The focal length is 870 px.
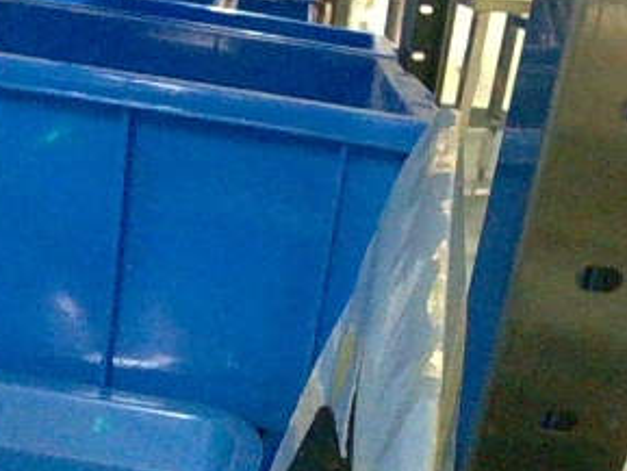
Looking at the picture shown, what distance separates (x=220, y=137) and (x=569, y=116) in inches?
7.84

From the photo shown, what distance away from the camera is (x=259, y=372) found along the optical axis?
0.430m

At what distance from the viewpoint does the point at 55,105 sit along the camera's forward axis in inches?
15.20

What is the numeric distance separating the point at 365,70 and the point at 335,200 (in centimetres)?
35.9

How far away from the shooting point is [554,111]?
0.223 meters

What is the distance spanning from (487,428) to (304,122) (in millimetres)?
167

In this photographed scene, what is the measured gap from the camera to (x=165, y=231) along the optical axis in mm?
406

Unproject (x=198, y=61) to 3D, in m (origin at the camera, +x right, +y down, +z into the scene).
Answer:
(-0.097, -0.147, 0.731)

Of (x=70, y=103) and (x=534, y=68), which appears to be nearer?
(x=534, y=68)

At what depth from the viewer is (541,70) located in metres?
0.237

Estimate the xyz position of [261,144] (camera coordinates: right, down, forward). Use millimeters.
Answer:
(-23, -41, 392)

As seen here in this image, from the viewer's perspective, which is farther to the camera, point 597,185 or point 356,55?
point 356,55

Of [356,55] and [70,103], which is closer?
[70,103]

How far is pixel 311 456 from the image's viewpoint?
0.083m

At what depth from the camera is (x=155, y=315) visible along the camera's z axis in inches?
16.53

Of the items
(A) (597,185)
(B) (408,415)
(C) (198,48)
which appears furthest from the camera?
(C) (198,48)

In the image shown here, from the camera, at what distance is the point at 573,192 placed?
0.232 m

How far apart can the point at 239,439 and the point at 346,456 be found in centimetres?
32.7

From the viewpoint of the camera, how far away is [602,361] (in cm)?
25.5

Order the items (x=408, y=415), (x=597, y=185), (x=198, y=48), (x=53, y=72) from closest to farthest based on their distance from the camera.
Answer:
(x=408, y=415)
(x=597, y=185)
(x=53, y=72)
(x=198, y=48)

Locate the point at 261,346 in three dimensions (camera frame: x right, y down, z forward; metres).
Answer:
(-0.025, 0.054, 0.426)

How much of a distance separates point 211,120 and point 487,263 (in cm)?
15.5
